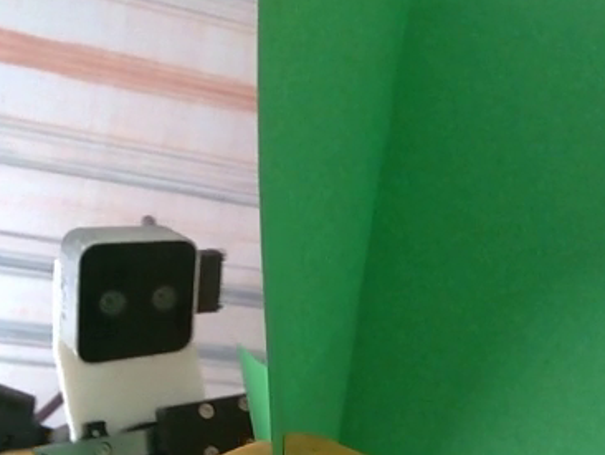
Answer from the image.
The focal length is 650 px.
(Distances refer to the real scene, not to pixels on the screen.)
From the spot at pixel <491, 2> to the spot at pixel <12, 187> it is 60.8 cm.
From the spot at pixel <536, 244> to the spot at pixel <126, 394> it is 14.3 cm.
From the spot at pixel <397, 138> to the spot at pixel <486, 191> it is 2.5 cm.
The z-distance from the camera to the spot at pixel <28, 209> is 67.0 cm.
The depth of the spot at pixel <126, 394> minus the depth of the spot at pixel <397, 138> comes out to 5.7 cm.
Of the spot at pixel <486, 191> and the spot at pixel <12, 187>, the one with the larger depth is the spot at pixel <12, 187>.
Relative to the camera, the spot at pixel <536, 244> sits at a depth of 15.6 cm.
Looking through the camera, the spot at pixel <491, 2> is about 16.4 cm away.
